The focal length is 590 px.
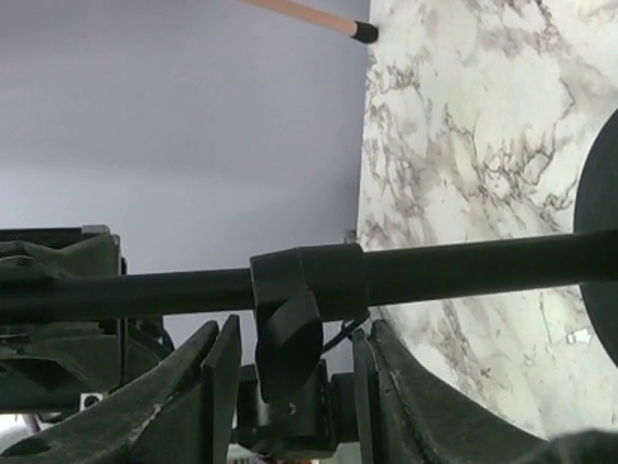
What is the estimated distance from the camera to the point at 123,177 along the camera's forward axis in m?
0.709

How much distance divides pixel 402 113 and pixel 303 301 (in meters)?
0.402

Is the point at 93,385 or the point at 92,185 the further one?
the point at 92,185

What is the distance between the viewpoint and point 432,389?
0.310 ft

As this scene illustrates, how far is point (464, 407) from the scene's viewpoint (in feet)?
0.284

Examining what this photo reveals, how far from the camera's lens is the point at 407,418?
0.271 feet

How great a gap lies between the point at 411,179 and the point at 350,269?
0.355 meters

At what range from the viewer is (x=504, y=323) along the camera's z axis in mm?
338

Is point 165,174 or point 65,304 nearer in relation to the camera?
point 65,304

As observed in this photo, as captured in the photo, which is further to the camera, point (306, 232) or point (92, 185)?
point (306, 232)

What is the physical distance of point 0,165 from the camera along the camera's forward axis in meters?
0.681

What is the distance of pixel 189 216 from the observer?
0.739 metres

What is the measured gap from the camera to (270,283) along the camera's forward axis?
0.157 meters

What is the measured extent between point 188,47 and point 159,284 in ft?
1.809

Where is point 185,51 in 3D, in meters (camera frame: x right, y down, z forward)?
(-0.137, -0.199, 0.662)

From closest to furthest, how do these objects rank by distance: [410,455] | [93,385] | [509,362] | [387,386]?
[410,455]
[387,386]
[93,385]
[509,362]

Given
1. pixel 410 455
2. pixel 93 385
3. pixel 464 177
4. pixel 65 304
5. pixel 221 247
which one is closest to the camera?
pixel 410 455

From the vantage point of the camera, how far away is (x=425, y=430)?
7.7cm

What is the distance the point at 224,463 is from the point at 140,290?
5.7 cm

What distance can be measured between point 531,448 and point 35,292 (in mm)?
133

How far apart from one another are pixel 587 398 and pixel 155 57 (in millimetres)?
567

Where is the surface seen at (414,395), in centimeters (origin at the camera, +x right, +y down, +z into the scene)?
(1.7, 2.6, 9.1)

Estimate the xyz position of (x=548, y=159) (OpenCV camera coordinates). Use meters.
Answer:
(0.117, -0.035, 0.287)
